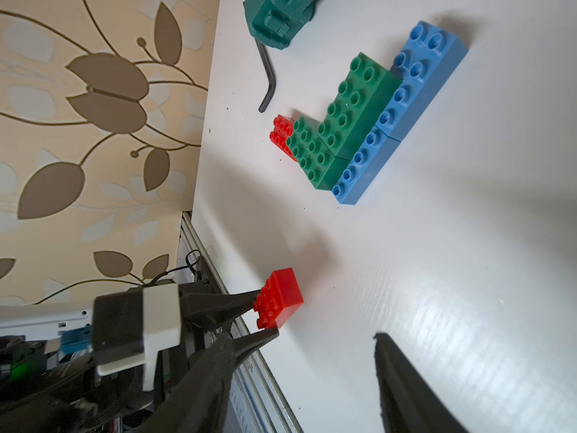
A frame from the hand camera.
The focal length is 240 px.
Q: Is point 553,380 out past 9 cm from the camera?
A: Yes
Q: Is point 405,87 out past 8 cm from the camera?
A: Yes
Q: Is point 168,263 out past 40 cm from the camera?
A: Yes
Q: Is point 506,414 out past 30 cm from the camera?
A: No
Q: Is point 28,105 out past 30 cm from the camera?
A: Yes
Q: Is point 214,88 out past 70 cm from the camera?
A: No
